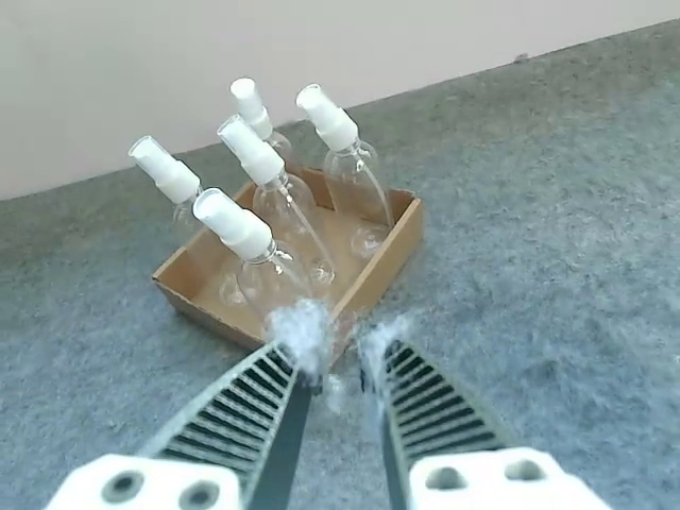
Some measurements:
[request] Roughly how far is pixel x=84, y=96 from pixel x=660, y=201 in the actual scene?
[A] 0.601 m [B] 0.351 m [C] 1.031 m
[reply] A
[request] Give me the range from the camera to pixel x=591, y=183.
[A] 0.645 m [B] 0.421 m
[reply] B
[request] For this photo, is pixel x=645, y=107 or pixel x=84, y=96 closer to the camera?
[A] pixel x=84, y=96 [B] pixel x=645, y=107
[reply] B
[request] how far away is pixel x=131, y=38 from the camera in this shot
[A] 2.354 m [B] 0.860 m [C] 0.520 m [D] 1.423 m
[reply] C
[request] Judging by depth only, is pixel x=660, y=201 nearer to the viewer than pixel x=81, y=232?
[A] No [B] Yes
[reply] B
[request] How much distance lies between pixel x=645, y=107 and pixel x=568, y=351, point to point?
[A] 0.281 m [B] 0.531 m
[reply] A
[request] Tell me the distance between the camera and pixel x=568, y=351.
[A] 0.331 m [B] 0.151 m
[reply] A
